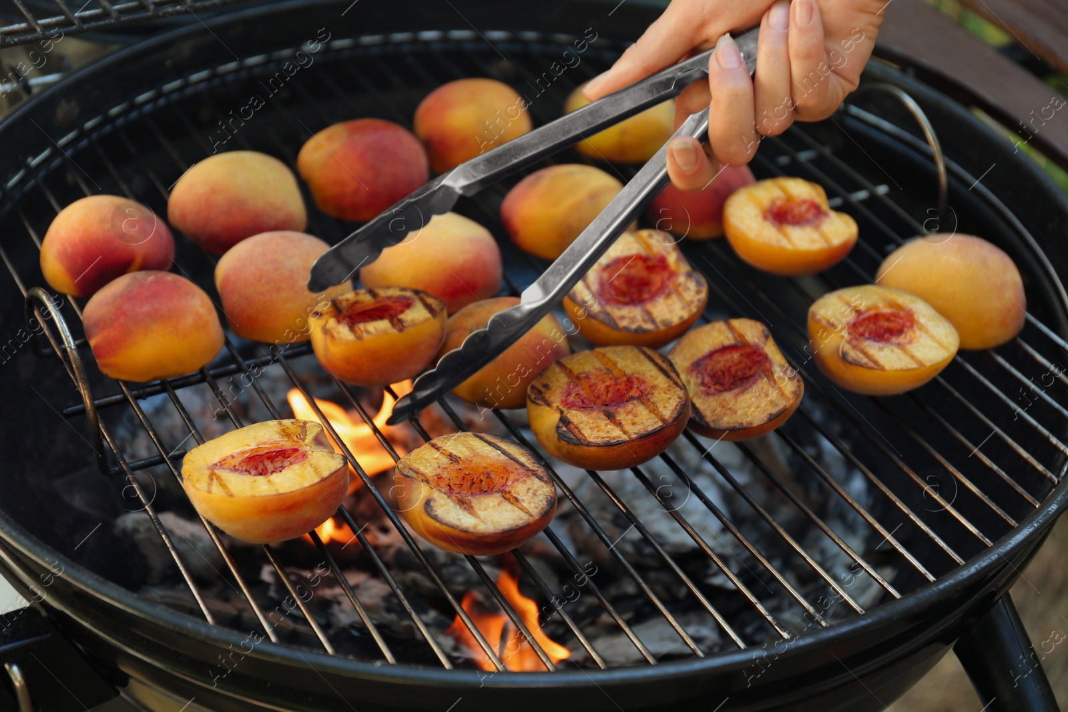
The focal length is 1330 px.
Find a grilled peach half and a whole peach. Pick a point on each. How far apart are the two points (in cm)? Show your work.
Grilled peach half: at (267, 480), depth ≈ 53.5 cm
Whole peach: at (961, 285), depth ≈ 64.2 cm
Offset across the image ≈ 32.5 cm
Depth offset = 64.2 - 53.5 = 10.7 cm
Straight-line distance = sqrt(offset across the image^2 + depth offset^2) = sqrt(32.5^2 + 10.7^2) = 34.2 cm
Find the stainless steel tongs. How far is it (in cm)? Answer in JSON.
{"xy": [500, 167], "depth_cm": 56.7}
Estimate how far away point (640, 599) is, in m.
0.64
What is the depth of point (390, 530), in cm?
64.1
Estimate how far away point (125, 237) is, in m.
0.63
